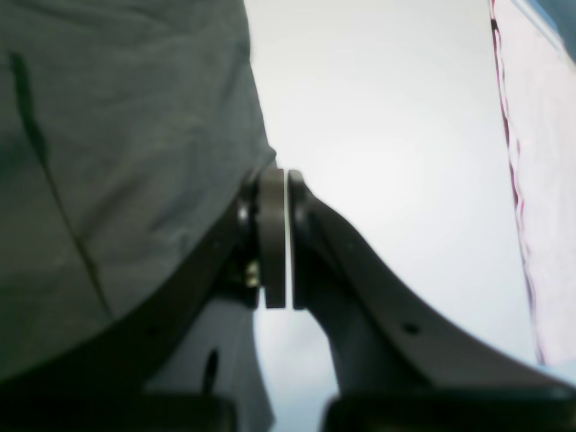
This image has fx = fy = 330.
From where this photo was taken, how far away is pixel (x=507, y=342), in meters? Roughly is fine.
0.34 meters
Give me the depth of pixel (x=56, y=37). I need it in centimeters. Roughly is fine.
16 centimeters
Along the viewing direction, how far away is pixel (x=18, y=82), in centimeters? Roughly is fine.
14 centimeters
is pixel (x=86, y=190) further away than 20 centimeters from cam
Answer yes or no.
No
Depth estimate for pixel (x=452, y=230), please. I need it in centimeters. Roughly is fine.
32 centimeters
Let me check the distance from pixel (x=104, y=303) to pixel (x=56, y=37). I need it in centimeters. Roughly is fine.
13 centimeters
